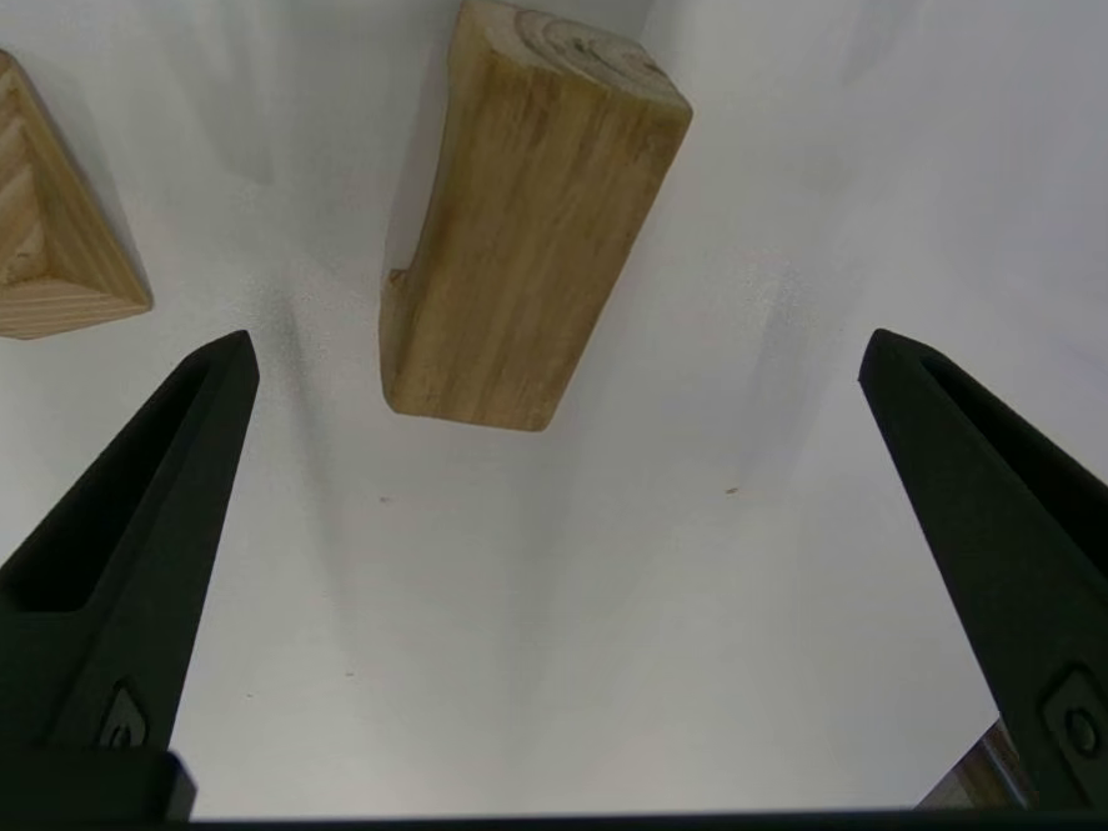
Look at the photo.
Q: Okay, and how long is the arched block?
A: About 66 mm
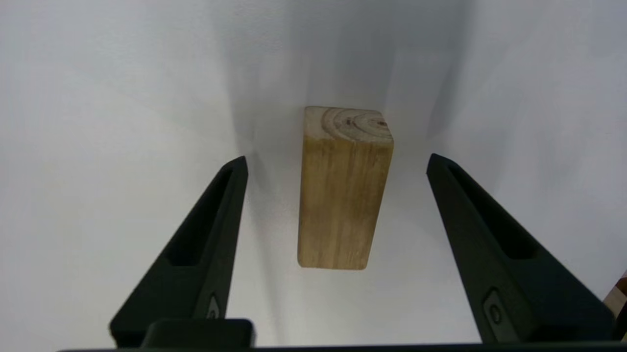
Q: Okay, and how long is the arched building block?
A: About 62 mm
